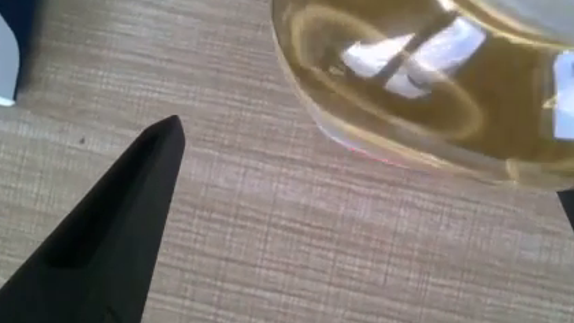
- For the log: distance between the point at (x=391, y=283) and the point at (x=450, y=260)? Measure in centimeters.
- About 2.8 centimeters.
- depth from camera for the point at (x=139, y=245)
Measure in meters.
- About 0.094 meters.
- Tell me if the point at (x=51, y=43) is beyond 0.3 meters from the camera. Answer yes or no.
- No.
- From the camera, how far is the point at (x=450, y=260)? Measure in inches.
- About 7.6 inches.
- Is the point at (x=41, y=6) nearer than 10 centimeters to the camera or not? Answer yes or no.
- No.
